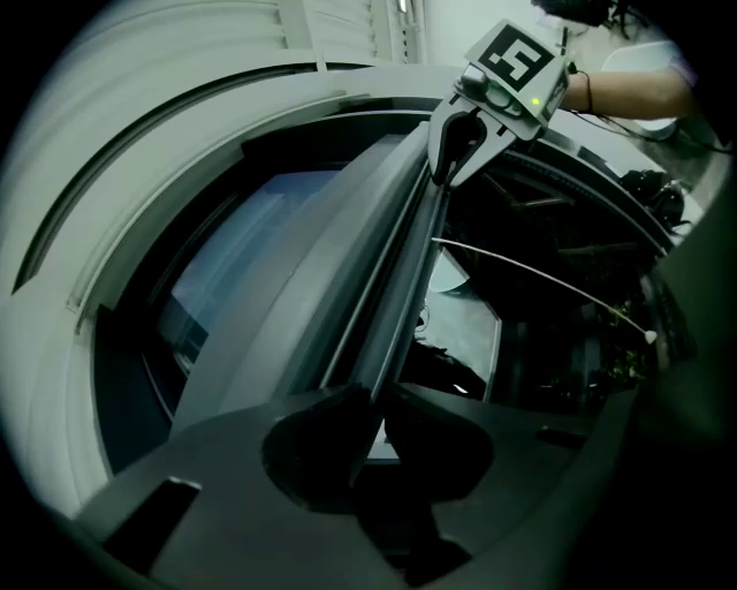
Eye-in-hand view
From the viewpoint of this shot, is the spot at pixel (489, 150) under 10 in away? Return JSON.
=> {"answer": true}
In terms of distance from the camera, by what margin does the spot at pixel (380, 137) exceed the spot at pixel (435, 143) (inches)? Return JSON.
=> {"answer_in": 7.1}
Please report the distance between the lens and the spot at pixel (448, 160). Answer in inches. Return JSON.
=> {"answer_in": 6.7}
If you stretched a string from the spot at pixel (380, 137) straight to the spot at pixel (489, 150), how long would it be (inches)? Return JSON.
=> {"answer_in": 13.1}
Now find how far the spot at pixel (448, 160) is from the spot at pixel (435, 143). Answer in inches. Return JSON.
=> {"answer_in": 1.0}
